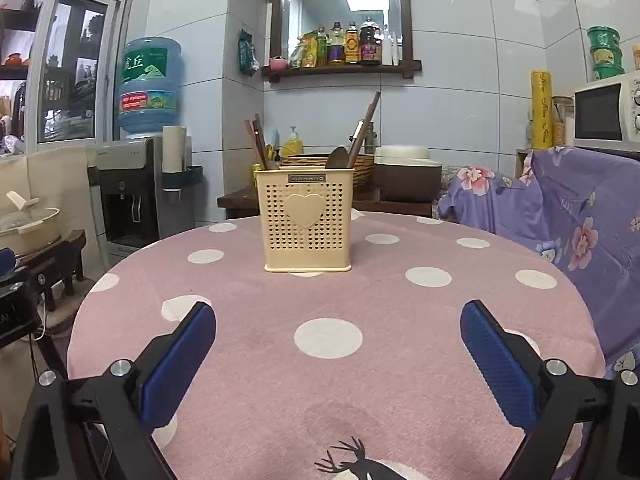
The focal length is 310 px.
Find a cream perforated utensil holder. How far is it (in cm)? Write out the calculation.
Location: (305, 203)
Edge pixels: (261, 219), (350, 219)
Apparent size = 350 − 261 = 89 px
Actual size ≈ 12.9 cm
Depth = focal length × actual size ÷ apparent size = 310 × 12.9 ÷ 89 = 44.9 cm
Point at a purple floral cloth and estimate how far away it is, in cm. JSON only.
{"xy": [598, 225], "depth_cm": 59.4}
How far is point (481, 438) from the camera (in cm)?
15.4
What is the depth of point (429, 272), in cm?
44.7
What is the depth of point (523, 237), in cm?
90.6
